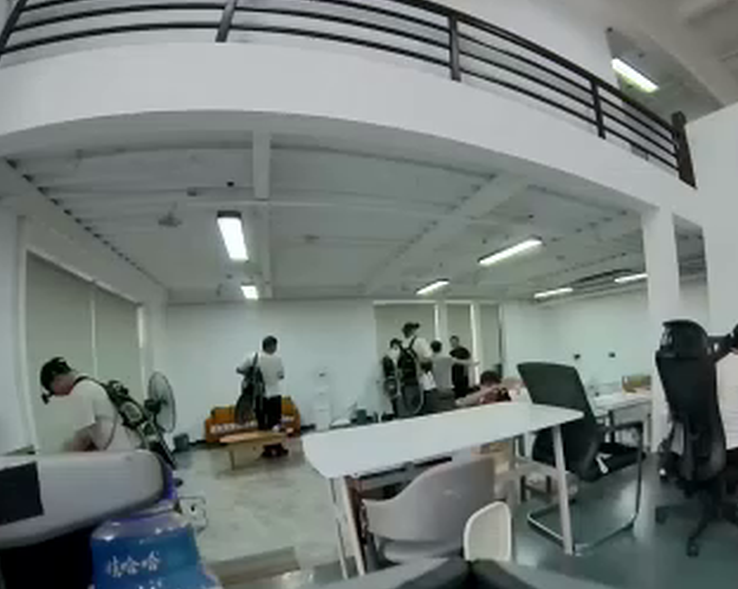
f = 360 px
> How do the spot at <509, 306> and the spot at <521, 81> compare, which is closer to the camera?
spot at <521, 81>
> If I'm looking through this camera, how far away is the spot at <540, 507>, in m? Roughly is fine.
1.8
> Please compare the spot at <684, 275> and the spot at <639, 521> and say which is nearer to the camera.
spot at <639, 521>
> between the spot at <178, 391> and the spot at <391, 538> which is further from camera
spot at <178, 391>
> distance from the spot at <178, 391> to the spot at <509, 306>, in m? Roughly is fine.
5.9
